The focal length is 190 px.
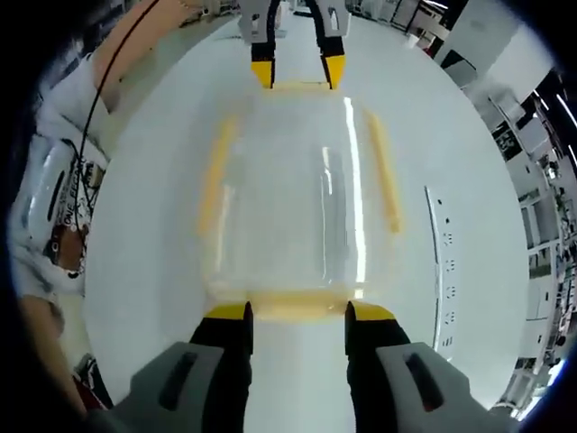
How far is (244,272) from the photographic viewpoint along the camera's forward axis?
0.195 m

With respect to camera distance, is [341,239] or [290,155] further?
[290,155]

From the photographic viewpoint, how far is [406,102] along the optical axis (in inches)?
13.47

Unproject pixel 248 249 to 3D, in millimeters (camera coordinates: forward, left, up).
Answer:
(204, 55, -33)

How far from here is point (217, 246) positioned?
0.201 m

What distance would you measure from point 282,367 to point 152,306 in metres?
0.173

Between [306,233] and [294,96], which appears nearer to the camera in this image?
[306,233]

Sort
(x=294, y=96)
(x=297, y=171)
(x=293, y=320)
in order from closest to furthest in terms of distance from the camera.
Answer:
(x=293, y=320) → (x=297, y=171) → (x=294, y=96)

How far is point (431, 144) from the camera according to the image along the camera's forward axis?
0.303 metres

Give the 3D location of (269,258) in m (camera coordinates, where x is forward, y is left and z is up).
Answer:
(0.203, 0.032, -0.042)

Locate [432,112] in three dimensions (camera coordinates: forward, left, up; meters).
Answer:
(0.354, -0.358, 0.287)

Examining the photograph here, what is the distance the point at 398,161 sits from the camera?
270mm

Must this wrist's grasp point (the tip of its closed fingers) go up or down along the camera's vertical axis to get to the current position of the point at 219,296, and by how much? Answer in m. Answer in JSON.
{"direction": "down", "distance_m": 0.029}

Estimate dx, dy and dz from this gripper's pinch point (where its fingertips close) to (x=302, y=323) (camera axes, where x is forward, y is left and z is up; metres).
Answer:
(0.058, 0.007, -0.057)

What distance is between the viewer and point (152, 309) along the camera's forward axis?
16.4cm

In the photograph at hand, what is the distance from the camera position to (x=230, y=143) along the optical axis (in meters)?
0.244

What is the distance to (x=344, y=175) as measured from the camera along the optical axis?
24.8 centimetres

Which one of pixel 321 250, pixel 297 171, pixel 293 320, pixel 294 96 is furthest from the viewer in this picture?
pixel 294 96

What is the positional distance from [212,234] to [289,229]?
9.1 centimetres

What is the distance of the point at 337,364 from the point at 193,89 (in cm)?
52.2

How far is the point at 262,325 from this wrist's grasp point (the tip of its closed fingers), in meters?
0.094

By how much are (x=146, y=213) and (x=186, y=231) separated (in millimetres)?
76

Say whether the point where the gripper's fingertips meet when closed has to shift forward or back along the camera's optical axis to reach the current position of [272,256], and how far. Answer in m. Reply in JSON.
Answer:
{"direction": "forward", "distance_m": 0.076}

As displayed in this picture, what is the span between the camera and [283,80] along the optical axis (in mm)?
305

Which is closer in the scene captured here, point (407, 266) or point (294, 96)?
point (407, 266)

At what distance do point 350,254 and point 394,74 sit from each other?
0.561 m

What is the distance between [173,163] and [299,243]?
0.213 meters
